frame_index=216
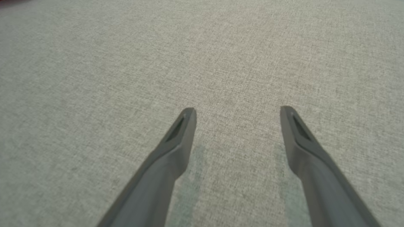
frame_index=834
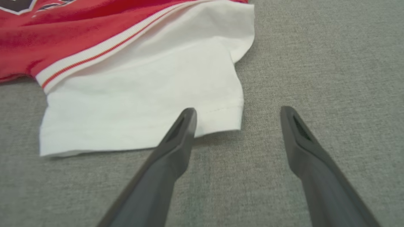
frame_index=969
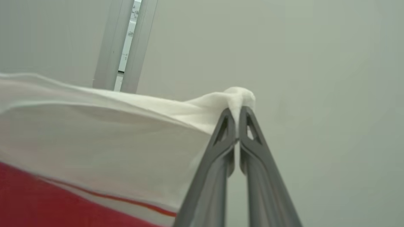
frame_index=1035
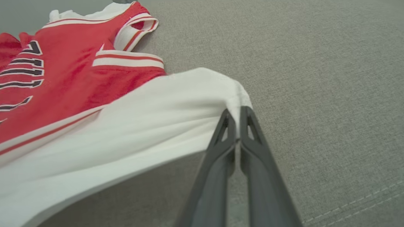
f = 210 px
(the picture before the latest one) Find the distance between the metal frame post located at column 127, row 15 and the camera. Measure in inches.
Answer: Maybe 19.1 inches.
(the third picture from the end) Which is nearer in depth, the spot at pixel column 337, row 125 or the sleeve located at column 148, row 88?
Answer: The spot at pixel column 337, row 125, by the look of it.
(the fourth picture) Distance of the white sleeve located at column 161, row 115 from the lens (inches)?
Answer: Maybe 4.7 inches.
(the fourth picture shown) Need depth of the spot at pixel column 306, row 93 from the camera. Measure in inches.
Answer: Maybe 7.1 inches.
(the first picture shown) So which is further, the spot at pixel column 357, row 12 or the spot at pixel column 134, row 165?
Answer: The spot at pixel column 357, row 12 is the more distant one.
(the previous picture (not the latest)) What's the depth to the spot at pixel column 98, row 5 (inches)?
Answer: 18.8 inches or so.
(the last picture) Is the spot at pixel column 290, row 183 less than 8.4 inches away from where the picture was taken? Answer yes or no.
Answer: yes
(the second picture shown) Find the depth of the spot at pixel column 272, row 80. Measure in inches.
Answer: The spot at pixel column 272, row 80 sits about 5.5 inches away.
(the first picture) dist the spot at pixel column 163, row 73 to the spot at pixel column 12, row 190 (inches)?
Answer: Straight line: 4.5 inches.
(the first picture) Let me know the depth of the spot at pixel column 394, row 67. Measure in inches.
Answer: The depth is 5.7 inches.
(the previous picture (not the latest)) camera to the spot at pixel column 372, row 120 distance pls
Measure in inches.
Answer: 21.1 inches.
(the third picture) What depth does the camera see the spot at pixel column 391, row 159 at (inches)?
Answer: Looks like 21.6 inches.
